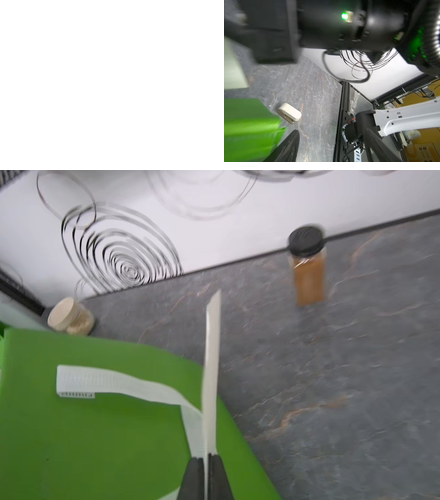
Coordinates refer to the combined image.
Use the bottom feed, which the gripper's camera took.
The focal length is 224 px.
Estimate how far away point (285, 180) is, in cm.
36.6
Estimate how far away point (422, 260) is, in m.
0.31
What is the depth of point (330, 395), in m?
0.28
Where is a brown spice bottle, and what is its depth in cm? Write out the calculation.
Pixel: (309, 276)
Opposite edges: (304, 225), (311, 303)
Span in pixels = √((311 − 304)² + (303 − 225)²) = 78 px
Actual span ≈ 10.6 cm
Distance = focal length × actual span / span in pixels = 224 × 10.6 / 78 = 30.4 cm
